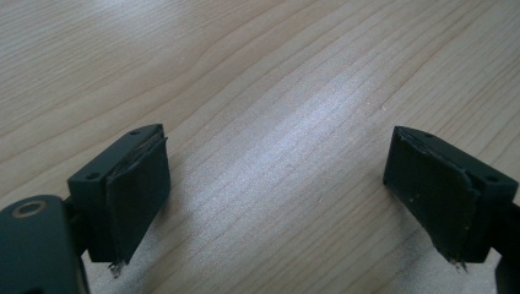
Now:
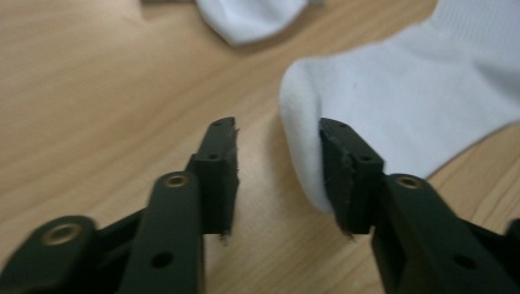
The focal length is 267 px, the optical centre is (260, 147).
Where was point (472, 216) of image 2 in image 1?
out of view
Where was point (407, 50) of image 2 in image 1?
out of view
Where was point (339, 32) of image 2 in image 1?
out of view
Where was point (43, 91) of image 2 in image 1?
[74, 38]
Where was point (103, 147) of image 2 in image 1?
[143, 91]
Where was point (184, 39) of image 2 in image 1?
out of view
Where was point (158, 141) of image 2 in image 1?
[202, 83]
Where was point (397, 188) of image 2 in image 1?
on the gripper
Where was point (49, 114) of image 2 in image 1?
[83, 61]
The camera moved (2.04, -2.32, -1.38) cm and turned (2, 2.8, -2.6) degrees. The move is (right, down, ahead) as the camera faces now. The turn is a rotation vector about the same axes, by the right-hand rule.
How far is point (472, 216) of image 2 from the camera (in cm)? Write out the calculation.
Match in image 1: out of view, so can't triangulate
Depth ≈ 13.1 cm
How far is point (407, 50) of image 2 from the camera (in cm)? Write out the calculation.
Match in image 1: out of view, so can't triangulate
Depth ≈ 17.8 cm
